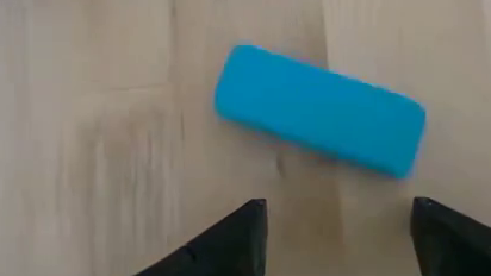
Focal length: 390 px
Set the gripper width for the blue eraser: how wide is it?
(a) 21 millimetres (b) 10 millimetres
a
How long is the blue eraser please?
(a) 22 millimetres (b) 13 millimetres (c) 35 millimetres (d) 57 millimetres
d
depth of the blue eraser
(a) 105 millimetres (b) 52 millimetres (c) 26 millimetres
a
